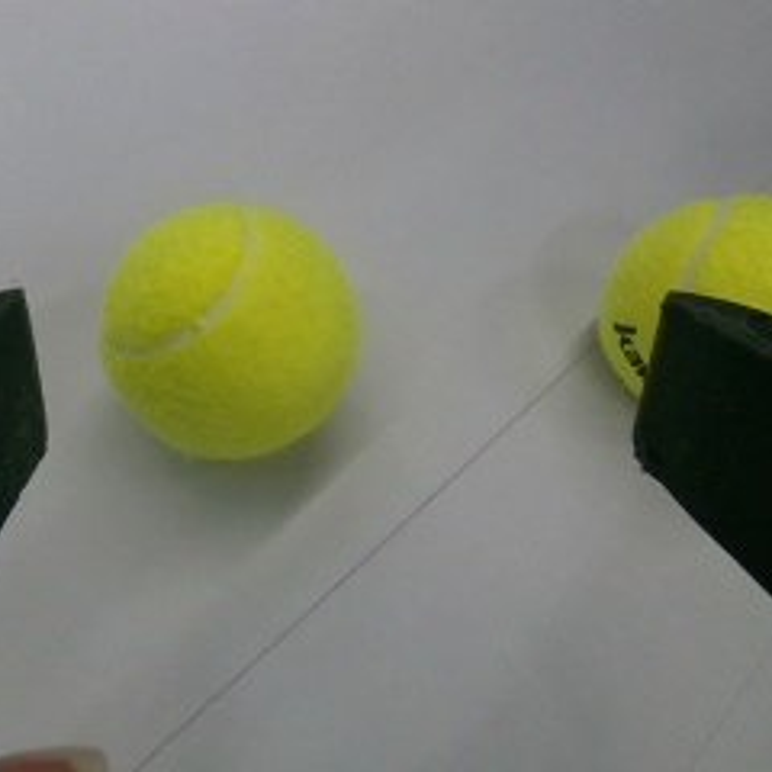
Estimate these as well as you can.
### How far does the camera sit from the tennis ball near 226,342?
Maybe 15.4 cm.

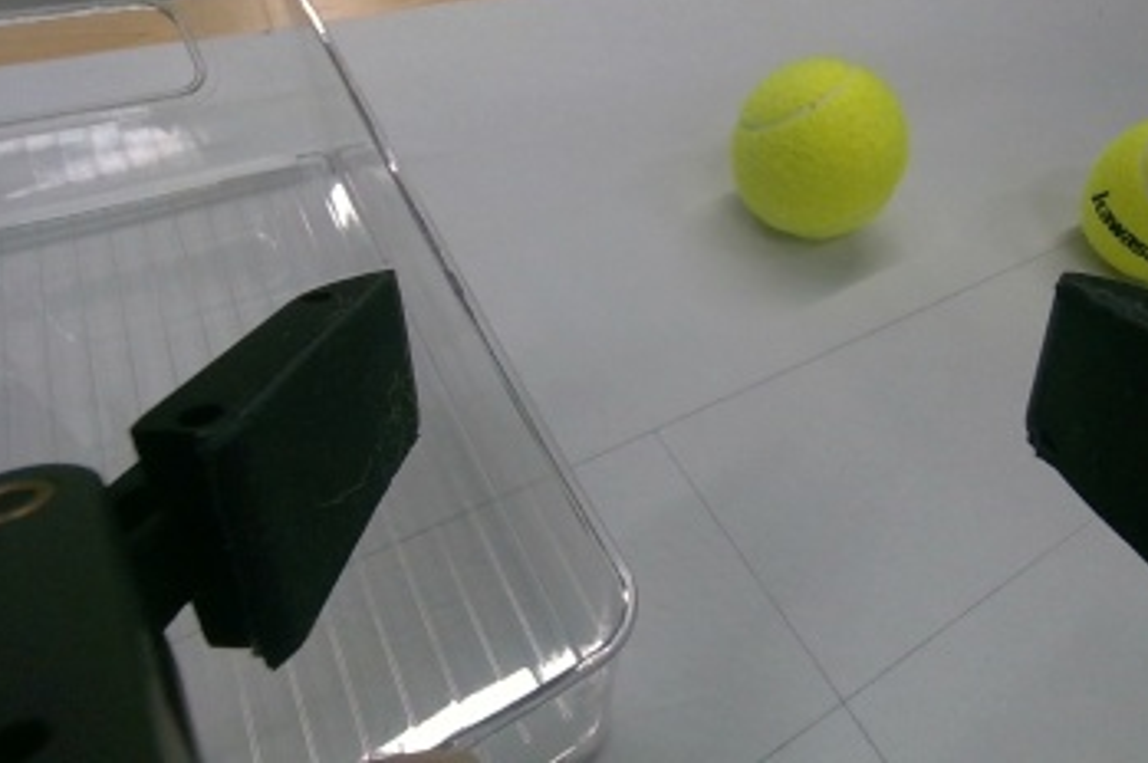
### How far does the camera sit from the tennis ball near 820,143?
Maybe 24.3 cm.

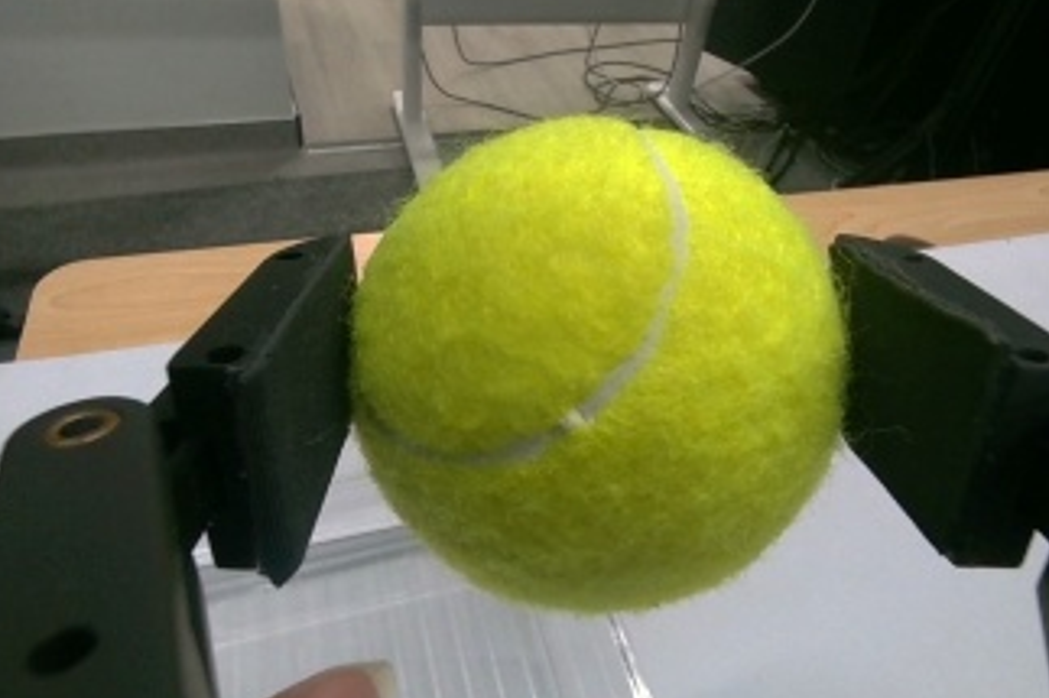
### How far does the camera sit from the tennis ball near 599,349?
Maybe 8.2 cm.

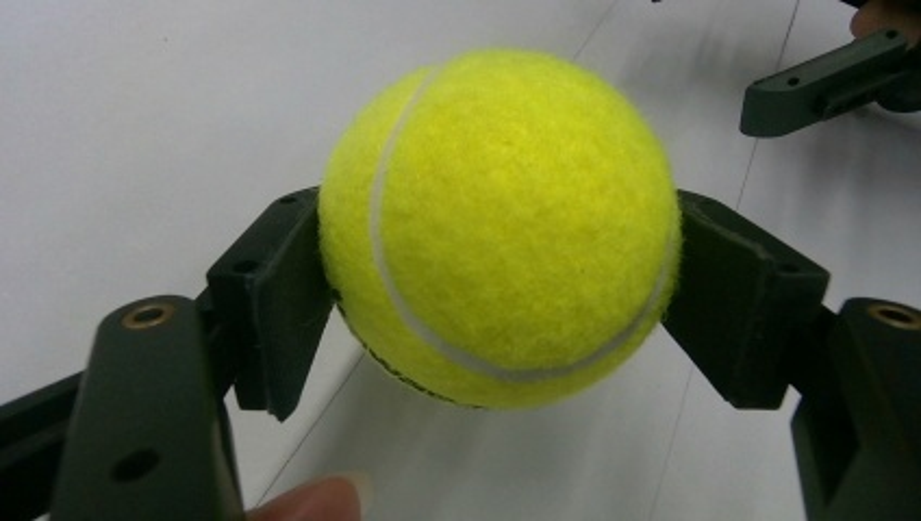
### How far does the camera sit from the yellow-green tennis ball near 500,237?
Maybe 7.3 cm.

